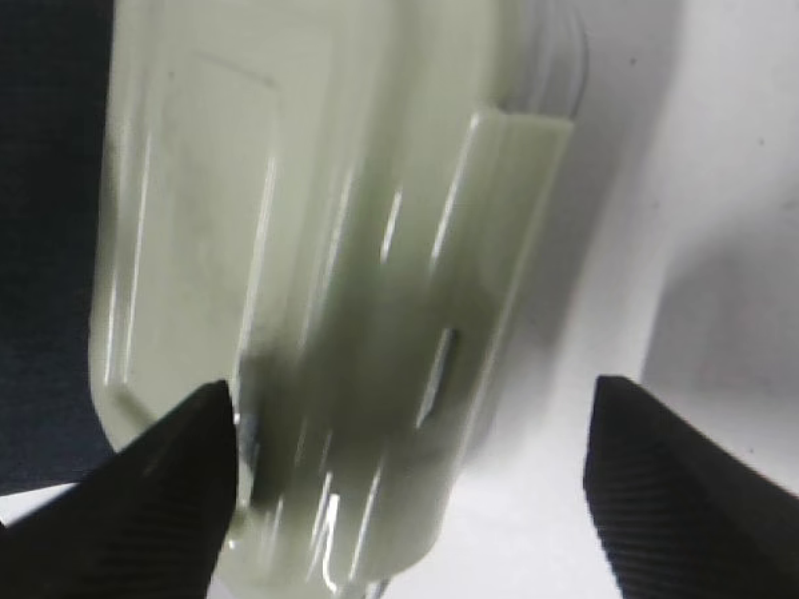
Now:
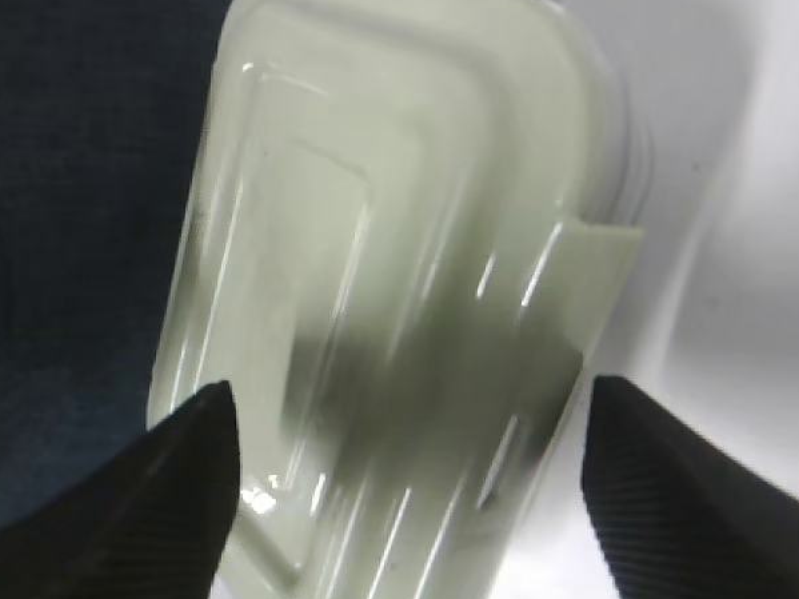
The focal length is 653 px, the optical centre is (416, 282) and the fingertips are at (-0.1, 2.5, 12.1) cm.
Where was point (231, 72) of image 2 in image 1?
out of view
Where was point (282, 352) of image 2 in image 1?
[209, 289]
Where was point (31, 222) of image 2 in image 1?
out of view
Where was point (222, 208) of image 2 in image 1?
[134, 139]
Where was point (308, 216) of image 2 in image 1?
[222, 137]
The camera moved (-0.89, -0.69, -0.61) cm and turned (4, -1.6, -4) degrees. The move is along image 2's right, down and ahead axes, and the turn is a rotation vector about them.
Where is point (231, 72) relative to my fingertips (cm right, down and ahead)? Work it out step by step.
In image 1: out of view, so can't triangulate
Depth ≈ 13.6 cm
Right of the camera = (x − centre x) × depth / focal length = (231 − 416) × 13.6 / 653 = -3.9 cm
Down from the camera = (y − centre y) × depth / focal length = (72 − 282) × 13.6 / 653 = -4.4 cm
From the fingertips = (right, down, depth) − fingertips = (-3.9, -4.4, 13.6) − (-0.1, 2.5, 12.1) = (-3.8, -6.9, 1.5) cm
Between the fingers? no
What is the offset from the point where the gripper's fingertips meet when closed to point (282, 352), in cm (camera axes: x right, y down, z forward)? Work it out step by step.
In image 1: (209, 289)
Lens distortion: small
Corrected for the turn = (209, 289) rotated by (-4, 1.6, 4) degrees = (227, 321)
Shift in x = 227 − 282 = -55 px
Pixels from centre = 227 − 416 = -189 px
Depth = (focal length × move right − pixels from centre × move ahead) / shift = (653 × (-0.89) − (-189) × (-0.61)) / (-55) = (-581.17 − 115.29) / (-55) = -696.46 / (-55) = 12.7 cm
Right of the camera = (x − centre x) × depth / focal length = (282 − 416) × 12.7 / 653 = -2.6 cm
Down from the camera = (y − centre y) × depth / focal length = (352 − 282) × 12.7 / 653 = 1.4 cm
From the fingertips = (right, down, depth) − fingertips = (-2.6, 1.4, 12.7) − (-0.1, 2.5, 12.1) = (-2.5, -1.1, 0.6) cm
Between the fingers? maybe
